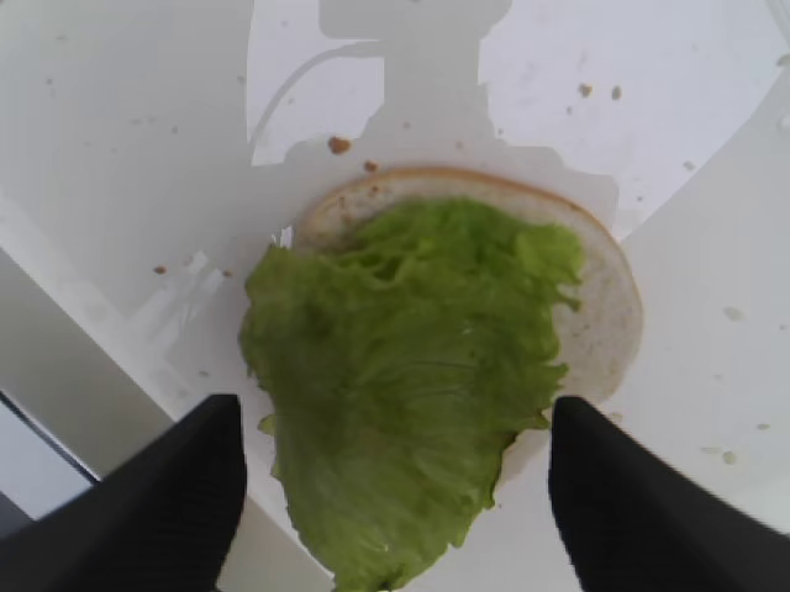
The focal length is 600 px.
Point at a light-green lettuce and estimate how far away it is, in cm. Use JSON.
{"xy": [407, 371], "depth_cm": 12.8}
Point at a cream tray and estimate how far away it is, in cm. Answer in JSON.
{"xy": [691, 149], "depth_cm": 13.6}
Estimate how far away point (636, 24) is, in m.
0.126
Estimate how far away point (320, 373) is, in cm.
12.5
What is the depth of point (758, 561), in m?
0.066
